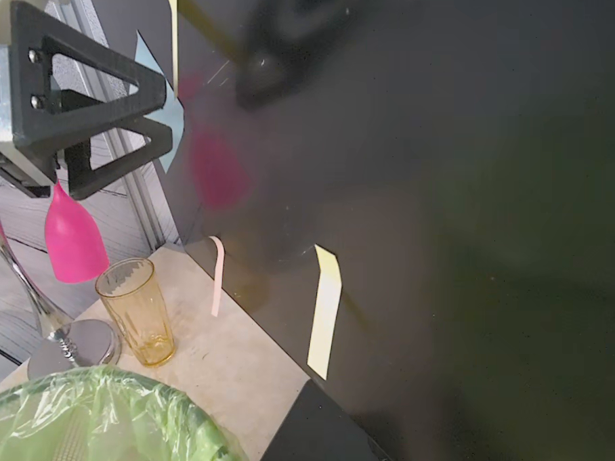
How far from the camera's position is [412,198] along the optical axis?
17.9 cm

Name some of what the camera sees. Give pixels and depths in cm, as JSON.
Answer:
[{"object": "green bag", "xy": [80, 392], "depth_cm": 25.2}]

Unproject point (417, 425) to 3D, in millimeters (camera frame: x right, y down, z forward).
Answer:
(56, 96, 240)

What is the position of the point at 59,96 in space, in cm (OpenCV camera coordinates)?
(-12.7, -6.3, 22.5)

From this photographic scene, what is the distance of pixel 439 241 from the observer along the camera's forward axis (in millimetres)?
175

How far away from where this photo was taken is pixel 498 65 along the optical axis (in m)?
0.133

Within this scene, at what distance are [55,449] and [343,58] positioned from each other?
0.267 meters

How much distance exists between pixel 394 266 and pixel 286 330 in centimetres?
16.0

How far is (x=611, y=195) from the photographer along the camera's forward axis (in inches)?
4.75

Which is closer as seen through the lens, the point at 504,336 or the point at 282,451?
the point at 504,336

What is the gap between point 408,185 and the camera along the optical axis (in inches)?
7.00

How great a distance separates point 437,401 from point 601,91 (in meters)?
0.142

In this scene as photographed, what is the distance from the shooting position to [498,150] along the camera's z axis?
14.2 cm

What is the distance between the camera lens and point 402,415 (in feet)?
0.812

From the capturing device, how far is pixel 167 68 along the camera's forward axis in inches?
13.00

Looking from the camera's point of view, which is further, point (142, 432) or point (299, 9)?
point (142, 432)

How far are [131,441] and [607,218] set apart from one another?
0.846ft
